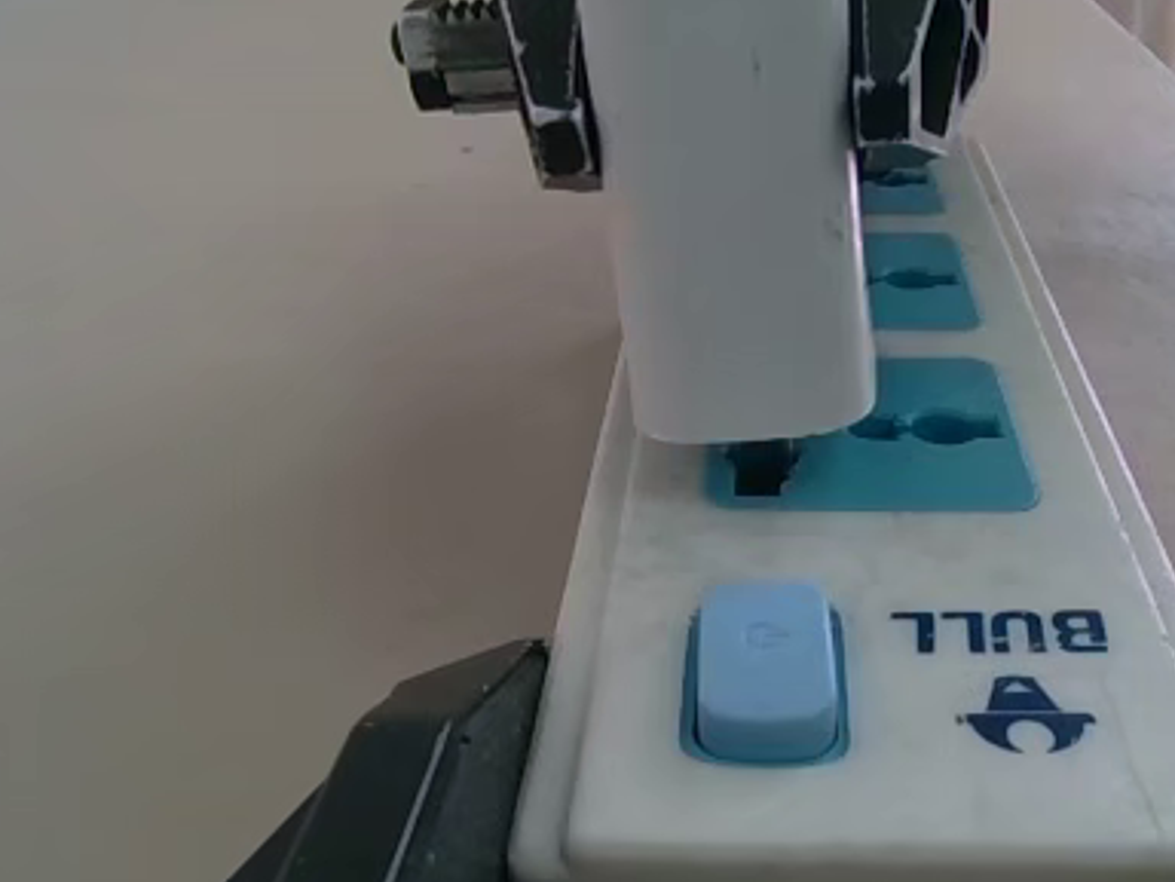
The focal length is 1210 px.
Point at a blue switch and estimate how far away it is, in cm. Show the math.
Pixel: (766, 681)
Edge pixels: (686, 673), (846, 673)
Span in the image = 846 - 686 = 160 px
Real span ≈ 1.2 cm
Depth = focal length · real span / span in the image = 1210 · 1.2 / 160 = 9.1 cm
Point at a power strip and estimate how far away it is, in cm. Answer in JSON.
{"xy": [888, 742], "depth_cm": 9.2}
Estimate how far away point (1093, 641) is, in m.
0.103
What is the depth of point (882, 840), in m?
0.084
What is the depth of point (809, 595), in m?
0.102
